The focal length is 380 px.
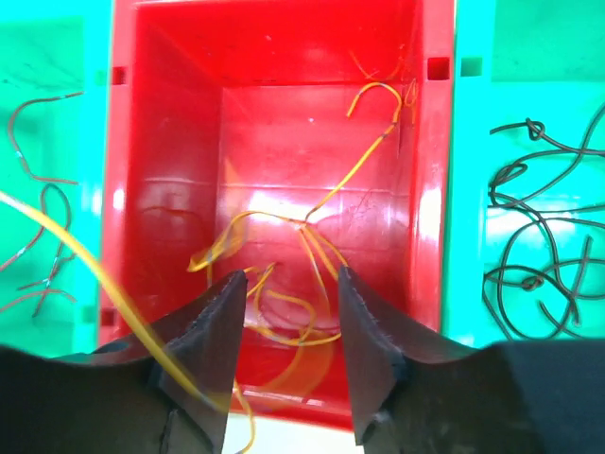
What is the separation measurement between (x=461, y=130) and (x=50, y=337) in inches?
10.03

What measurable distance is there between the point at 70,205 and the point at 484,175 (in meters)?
0.228

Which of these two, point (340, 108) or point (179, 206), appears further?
point (340, 108)

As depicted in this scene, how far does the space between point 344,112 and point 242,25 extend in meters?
0.071

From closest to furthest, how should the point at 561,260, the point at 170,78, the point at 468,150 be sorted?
the point at 468,150
the point at 170,78
the point at 561,260

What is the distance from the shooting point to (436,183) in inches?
4.60

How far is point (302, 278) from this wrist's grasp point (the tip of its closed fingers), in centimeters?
5.3

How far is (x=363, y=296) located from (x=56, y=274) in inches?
8.18

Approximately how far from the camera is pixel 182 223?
175mm

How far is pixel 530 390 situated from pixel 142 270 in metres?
0.143

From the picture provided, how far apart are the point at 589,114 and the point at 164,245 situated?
204 millimetres

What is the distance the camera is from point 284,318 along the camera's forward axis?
0.669ft

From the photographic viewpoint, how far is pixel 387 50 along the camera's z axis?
15.6cm

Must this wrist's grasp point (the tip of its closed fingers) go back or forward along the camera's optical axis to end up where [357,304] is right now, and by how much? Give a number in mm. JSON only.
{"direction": "back", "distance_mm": 45}

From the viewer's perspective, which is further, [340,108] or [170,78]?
[340,108]

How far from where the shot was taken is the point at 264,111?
203 mm

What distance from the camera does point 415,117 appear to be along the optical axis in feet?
0.396

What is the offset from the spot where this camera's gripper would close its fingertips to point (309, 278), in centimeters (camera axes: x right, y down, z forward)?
(0.8, 0.7, 5.1)

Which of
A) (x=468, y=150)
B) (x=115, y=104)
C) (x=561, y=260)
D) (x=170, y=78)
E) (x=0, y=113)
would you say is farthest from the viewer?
(x=0, y=113)

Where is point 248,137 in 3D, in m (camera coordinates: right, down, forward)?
(-0.031, -0.051, 0.205)

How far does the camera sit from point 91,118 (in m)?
0.139

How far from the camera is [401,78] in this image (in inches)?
7.20

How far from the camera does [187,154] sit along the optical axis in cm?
17.5

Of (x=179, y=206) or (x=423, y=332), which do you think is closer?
(x=423, y=332)

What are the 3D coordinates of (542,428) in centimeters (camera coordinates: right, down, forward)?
(1.9, 1.6, 2.9)

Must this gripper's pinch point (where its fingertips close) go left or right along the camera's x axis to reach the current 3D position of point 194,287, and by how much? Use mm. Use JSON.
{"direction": "left", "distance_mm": 50}

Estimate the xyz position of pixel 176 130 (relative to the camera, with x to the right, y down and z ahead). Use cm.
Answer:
(-5.6, -4.3, 16.4)
